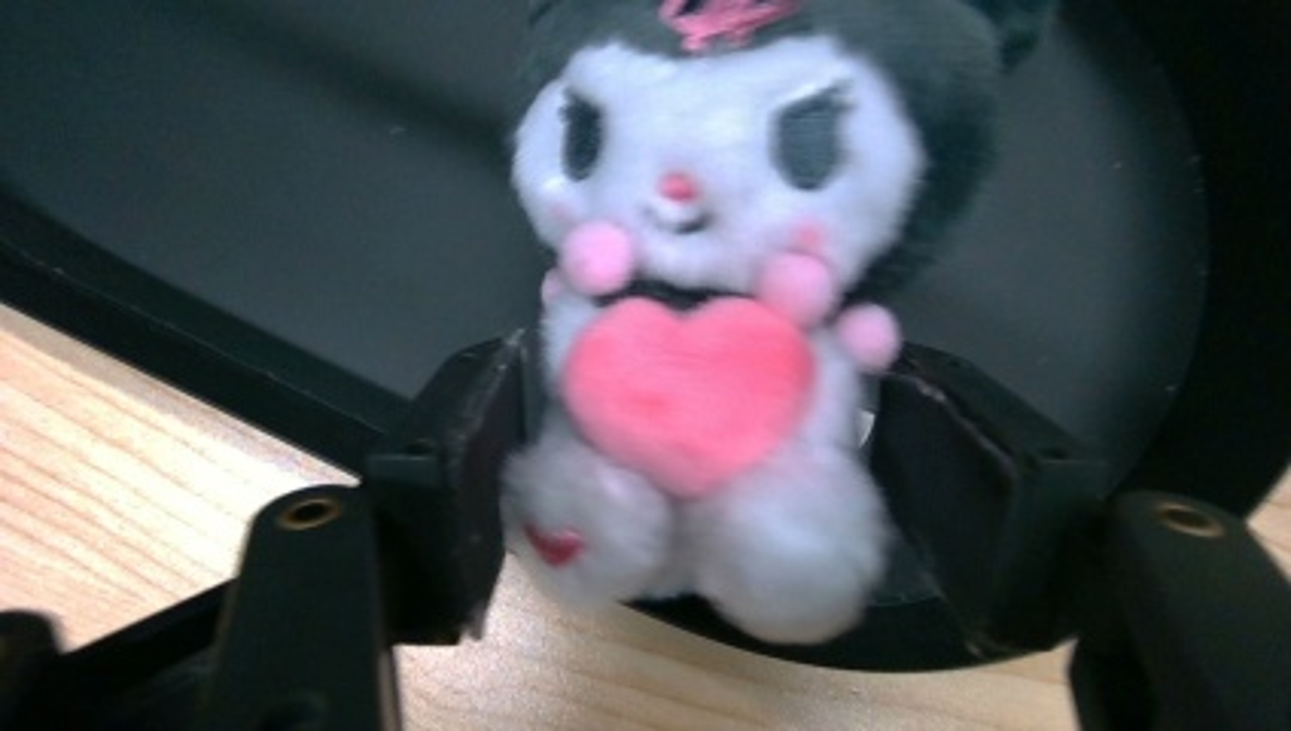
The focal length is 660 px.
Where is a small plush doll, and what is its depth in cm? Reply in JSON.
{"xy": [756, 132], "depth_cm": 8.5}
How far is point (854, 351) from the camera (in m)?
0.09
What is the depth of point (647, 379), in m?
0.08
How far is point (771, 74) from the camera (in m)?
0.09
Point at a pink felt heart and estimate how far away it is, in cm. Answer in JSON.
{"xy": [686, 385], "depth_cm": 8.0}
